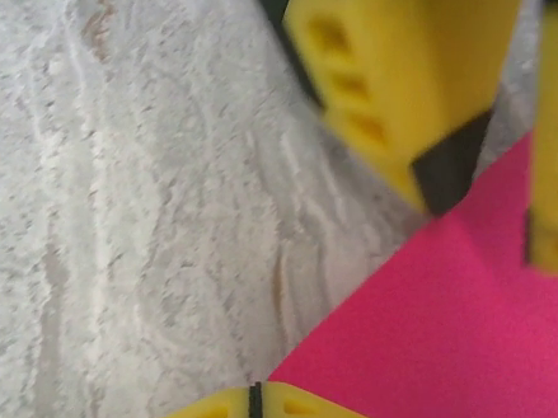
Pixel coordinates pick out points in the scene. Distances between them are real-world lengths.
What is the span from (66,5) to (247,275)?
98 mm

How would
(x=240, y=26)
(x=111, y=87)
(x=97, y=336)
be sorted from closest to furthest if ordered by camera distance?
(x=97, y=336) < (x=111, y=87) < (x=240, y=26)

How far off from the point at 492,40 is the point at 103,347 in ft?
0.358

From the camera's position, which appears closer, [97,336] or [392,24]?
[392,24]

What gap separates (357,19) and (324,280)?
0.252 feet

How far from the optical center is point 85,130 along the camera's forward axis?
0.133m

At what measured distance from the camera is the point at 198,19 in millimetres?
161

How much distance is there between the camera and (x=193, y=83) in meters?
0.151

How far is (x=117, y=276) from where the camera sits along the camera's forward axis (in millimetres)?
121

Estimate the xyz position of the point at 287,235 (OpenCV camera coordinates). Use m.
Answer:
(0.002, 0.008, 0.141)

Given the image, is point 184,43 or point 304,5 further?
point 184,43

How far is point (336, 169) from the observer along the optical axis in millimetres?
155

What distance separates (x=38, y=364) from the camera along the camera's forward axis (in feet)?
0.351

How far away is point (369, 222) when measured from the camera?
5.96 inches

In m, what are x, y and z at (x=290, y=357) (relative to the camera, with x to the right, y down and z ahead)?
(0.003, 0.038, 0.126)

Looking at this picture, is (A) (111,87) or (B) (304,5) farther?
(A) (111,87)

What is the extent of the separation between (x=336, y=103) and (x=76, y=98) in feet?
0.248

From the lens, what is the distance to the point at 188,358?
11.8 centimetres

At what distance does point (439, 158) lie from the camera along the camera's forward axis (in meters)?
0.110

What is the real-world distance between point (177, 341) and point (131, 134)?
0.059 m

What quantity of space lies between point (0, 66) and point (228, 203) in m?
0.073

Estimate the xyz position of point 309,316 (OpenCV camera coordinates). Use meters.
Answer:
(0.008, 0.029, 0.133)

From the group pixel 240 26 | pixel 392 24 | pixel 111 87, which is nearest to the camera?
pixel 392 24
